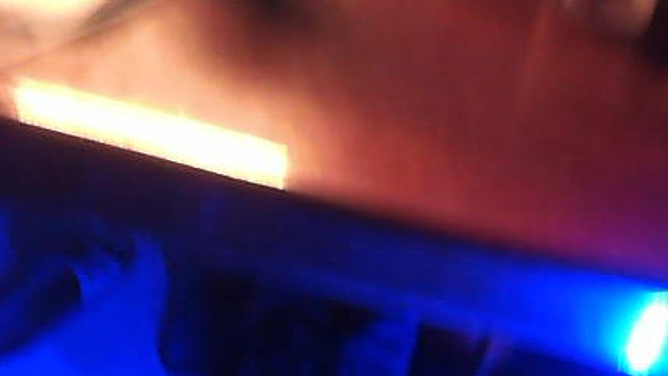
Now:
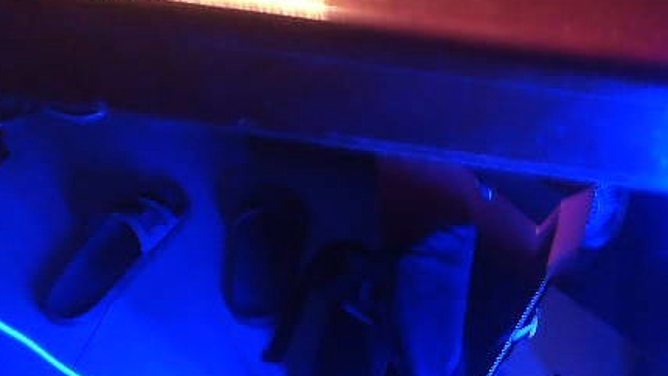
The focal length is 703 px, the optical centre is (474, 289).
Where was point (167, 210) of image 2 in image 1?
[112, 258]
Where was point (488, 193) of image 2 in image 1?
hidden
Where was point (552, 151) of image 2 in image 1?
[490, 308]
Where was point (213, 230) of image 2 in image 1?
[156, 283]
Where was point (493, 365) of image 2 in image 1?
out of view
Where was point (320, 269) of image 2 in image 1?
[260, 334]
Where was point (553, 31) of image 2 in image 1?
[500, 217]
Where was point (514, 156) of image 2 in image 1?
[459, 307]
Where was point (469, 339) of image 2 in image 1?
out of view
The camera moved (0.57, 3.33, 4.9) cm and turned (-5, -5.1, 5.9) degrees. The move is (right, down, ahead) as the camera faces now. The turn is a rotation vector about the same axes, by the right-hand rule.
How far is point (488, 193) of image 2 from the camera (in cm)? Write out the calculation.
Match in image 1: hidden, so can't triangulate
Depth by eye ≈ 77.8 cm
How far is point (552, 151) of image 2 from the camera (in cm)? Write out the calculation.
Match in image 1: (490, 308)
Lens distortion: small
Corrected for the turn = (490, 308) rotated by (5, 5.1, -5.9) degrees = (552, 242)
Disparity in y = 242 - 151 = 91 px
Pixels from centre = 242 - 289 = -47 px
Depth = (focal length × move down - pixels from centre × move ahead) / disparity = (703 × 3.33 - (-47) × 4.9) / 91 = (2340.99 - (-230.3)) / 91 = 2571.29 / 91 = 28.3 cm
